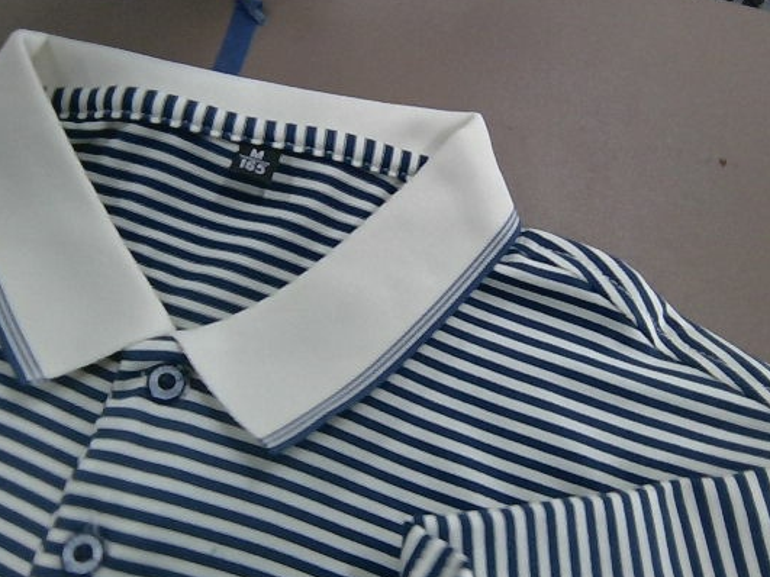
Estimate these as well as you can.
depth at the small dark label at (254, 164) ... 22.0 cm.
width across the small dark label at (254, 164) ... 1.3 cm.
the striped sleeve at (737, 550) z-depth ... 19.4 cm.
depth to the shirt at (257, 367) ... 19.8 cm.
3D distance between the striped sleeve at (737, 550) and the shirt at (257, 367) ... 14.9 cm.
